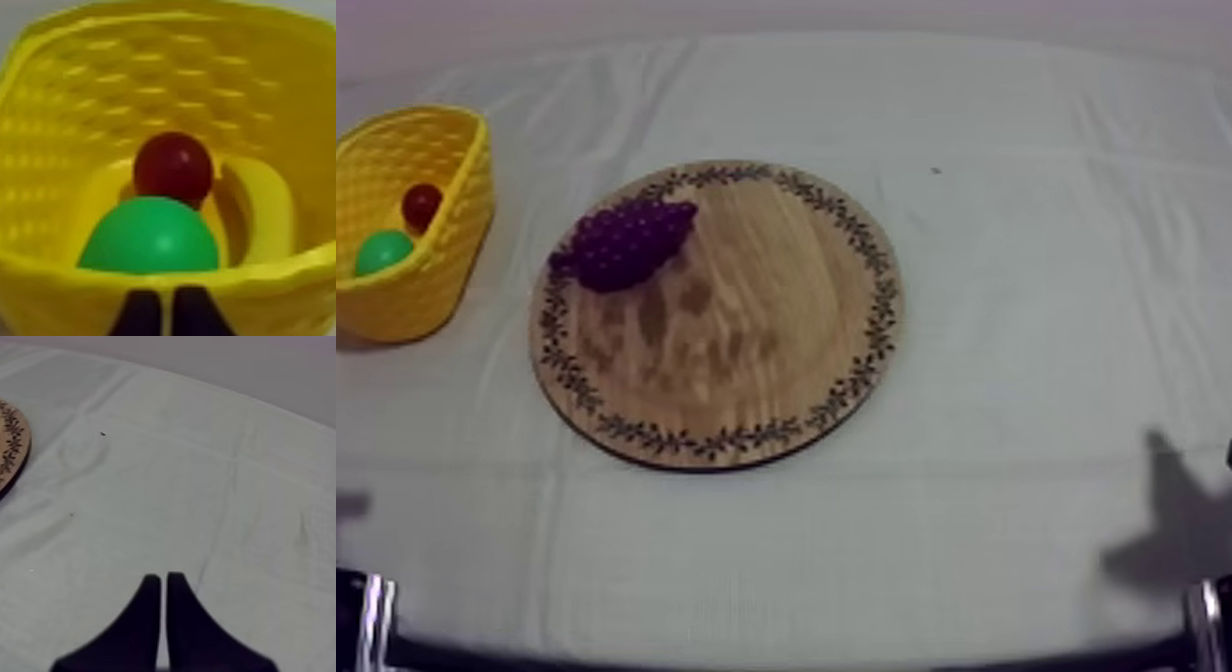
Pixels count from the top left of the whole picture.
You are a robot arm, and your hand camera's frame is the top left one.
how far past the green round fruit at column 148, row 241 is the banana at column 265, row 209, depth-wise Approx. 9.4 cm.
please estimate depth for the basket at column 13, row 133 Approx. 36.6 cm.
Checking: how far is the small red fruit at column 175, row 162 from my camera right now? Approx. 39.6 cm.
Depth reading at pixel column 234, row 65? Approx. 42.4 cm.
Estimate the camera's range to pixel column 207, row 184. Approx. 40.1 cm.
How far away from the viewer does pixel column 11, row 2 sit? Approx. 69.6 cm.
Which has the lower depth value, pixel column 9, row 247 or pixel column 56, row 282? Pixel column 56, row 282.
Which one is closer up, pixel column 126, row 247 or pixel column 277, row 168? Pixel column 126, row 247.
